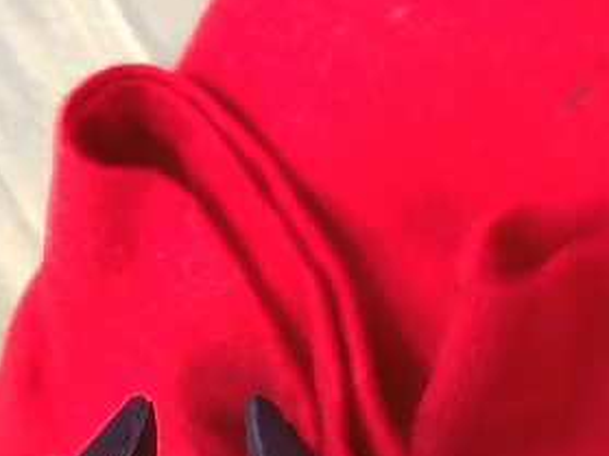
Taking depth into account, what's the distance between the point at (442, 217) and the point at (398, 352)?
22mm.

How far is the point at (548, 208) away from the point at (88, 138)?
89mm.

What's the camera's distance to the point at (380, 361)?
140mm.

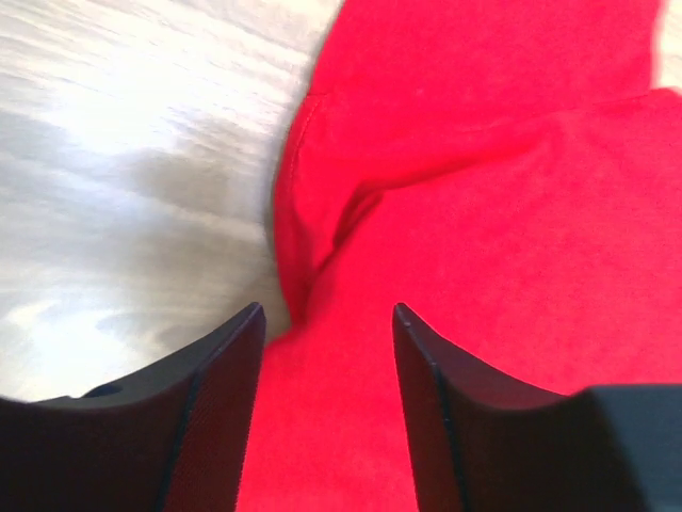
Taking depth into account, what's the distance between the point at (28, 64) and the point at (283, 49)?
98mm.

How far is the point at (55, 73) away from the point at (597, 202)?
290mm.

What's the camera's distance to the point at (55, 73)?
157mm.

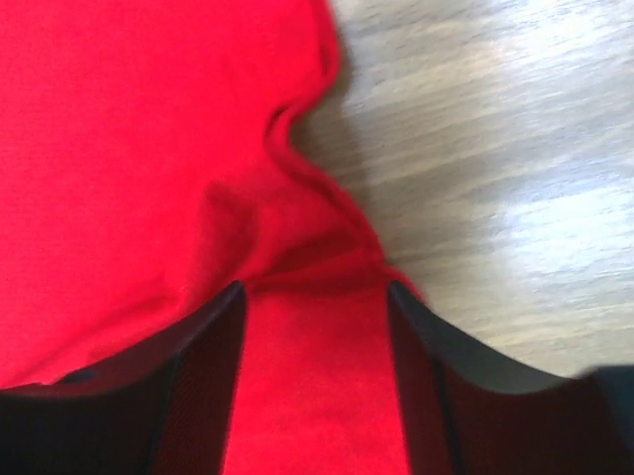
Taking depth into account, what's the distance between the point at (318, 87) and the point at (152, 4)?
61mm.

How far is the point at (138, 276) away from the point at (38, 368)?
88mm.

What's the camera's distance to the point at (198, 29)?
149mm.

